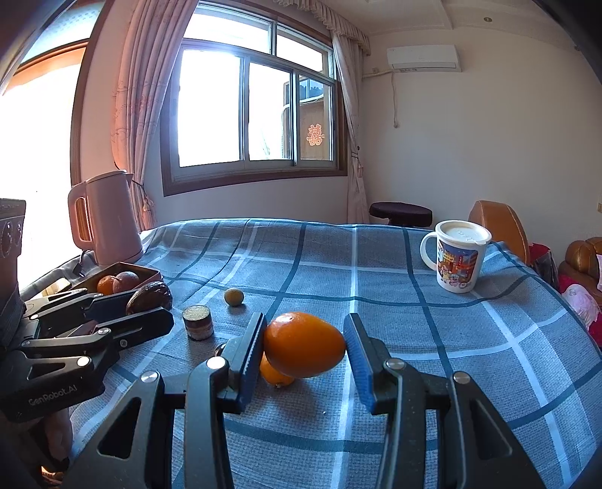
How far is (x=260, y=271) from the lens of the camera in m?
0.394

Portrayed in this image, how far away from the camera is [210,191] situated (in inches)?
51.72

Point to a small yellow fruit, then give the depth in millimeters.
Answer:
(234,296), 302 millimeters

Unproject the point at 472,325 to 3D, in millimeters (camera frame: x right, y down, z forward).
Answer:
(224, 87, 236)

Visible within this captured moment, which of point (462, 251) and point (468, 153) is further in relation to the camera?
point (468, 153)

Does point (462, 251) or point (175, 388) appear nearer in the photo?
point (175, 388)

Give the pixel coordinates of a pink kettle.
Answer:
(105, 222)

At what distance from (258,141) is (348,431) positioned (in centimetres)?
182.7

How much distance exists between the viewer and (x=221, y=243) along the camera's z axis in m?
0.481

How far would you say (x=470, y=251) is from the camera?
0.896 feet

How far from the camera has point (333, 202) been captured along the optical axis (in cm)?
230.1

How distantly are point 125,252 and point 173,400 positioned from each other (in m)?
0.537

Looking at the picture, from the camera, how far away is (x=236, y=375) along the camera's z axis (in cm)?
7.2

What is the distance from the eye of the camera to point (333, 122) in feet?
6.777

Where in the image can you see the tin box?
[150,276]

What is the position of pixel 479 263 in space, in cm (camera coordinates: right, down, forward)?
(27.3, 0.6, 28.2)

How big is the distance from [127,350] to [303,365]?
241 millimetres

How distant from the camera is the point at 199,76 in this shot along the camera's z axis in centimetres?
103.9

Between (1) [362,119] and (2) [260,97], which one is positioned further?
(1) [362,119]

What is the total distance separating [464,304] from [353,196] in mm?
2265

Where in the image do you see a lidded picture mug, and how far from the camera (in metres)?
[457,255], 0.288 metres
